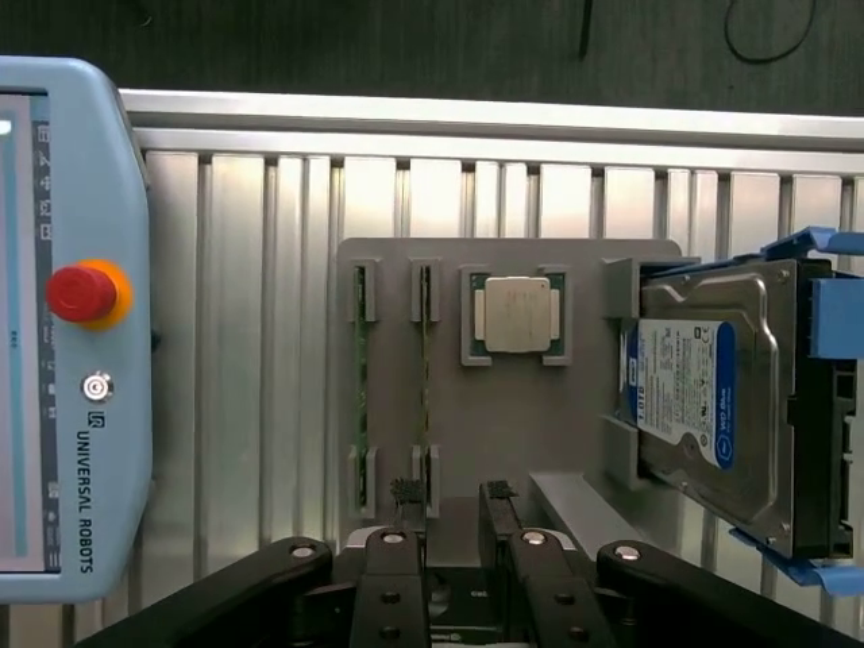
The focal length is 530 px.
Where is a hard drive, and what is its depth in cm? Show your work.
Position in the image: (739, 415)
Opposite edges: (734, 525), (740, 260)
Apparent span = √((740 − 734)² + (525 − 260)²) = 265 px
Real span ≈ 10.2 cm
Distance = focal length × real span / apparent span = 530 × 10.2 / 265 = 20.4 cm
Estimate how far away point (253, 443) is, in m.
0.32
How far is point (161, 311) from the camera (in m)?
0.32
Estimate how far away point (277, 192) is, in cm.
32.2
